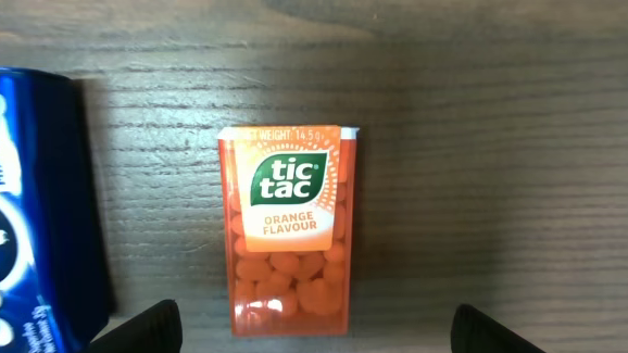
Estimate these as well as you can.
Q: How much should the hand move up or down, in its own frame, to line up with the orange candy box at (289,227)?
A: Up 2.4 centimetres
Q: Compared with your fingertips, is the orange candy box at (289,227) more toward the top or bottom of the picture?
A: Top
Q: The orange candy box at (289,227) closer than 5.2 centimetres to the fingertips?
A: Yep
